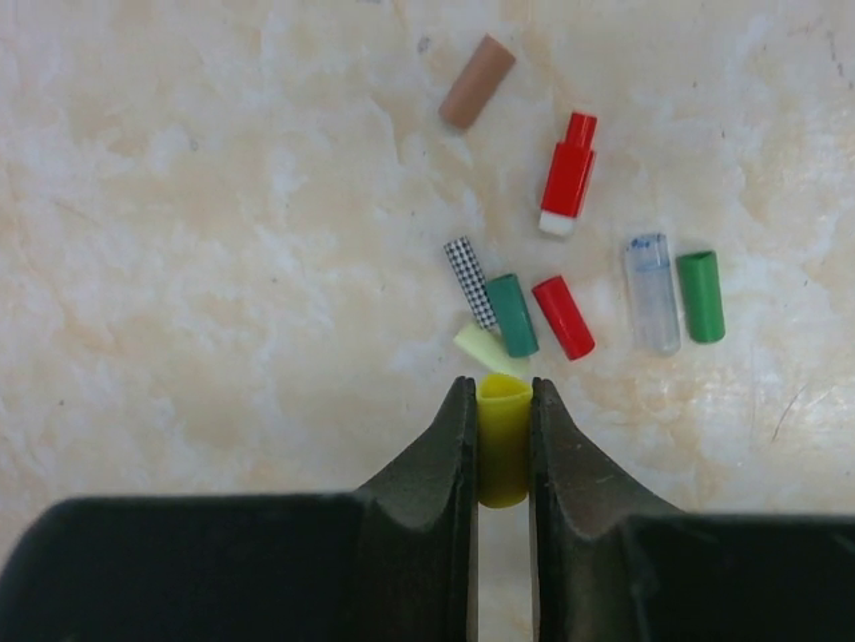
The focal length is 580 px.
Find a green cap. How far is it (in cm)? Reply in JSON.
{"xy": [504, 290], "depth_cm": 21.1}
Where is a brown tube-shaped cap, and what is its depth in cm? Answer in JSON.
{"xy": [492, 59], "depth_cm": 18.9}
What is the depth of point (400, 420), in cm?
25.2
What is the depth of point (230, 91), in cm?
22.6
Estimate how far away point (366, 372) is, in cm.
24.9
